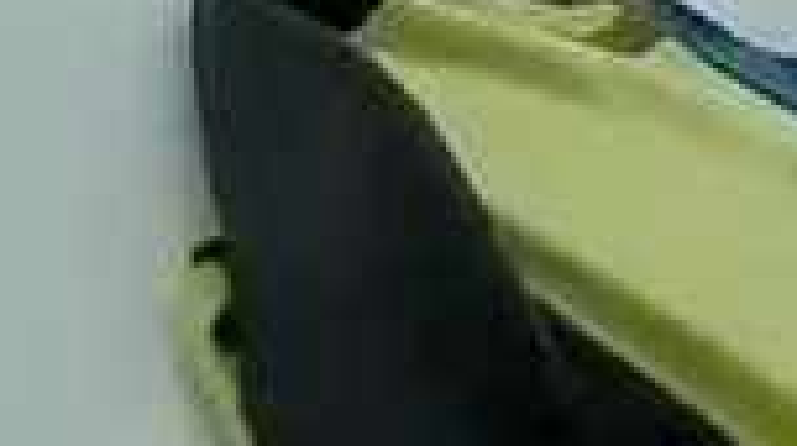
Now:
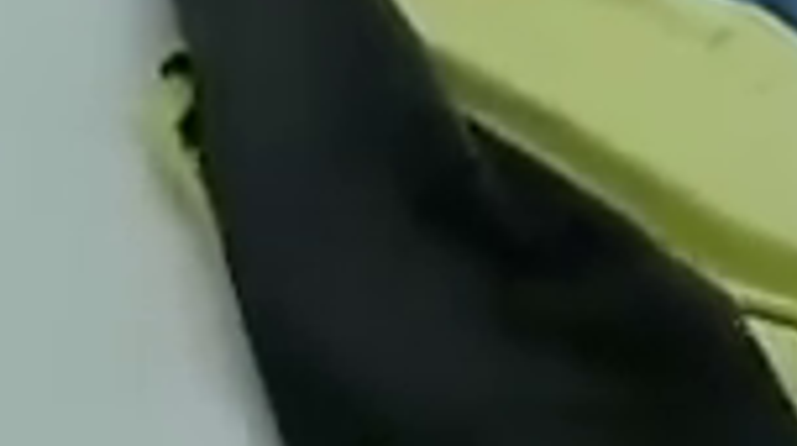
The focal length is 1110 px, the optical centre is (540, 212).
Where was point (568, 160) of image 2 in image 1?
[648, 346]
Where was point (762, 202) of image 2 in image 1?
out of view
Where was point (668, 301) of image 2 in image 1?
out of view
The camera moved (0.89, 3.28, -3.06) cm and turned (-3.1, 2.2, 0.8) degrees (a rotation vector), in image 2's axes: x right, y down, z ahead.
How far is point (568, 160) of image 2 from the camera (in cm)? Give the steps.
Match in image 1: (648, 346)
Lens distortion: small
With the camera's turn undone = (648, 346) rotated by (3.1, -2.2, -0.8) degrees = (606, 284)
Disparity in y = 284 - 160 = 124 px
Pixels from centre = 284 - 212 = 72 px
Depth = (focal length * move down - pixels from centre * move ahead) / disparity = (1110 * 3.28 - 72 * (-3.06)) / 124 = (3640.8 - (-220.32)) / 124 = 3861.12 / 124 = 31.1 cm
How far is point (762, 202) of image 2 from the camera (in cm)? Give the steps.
Match in image 1: out of view, so can't triangulate
Depth ≈ 32.6 cm
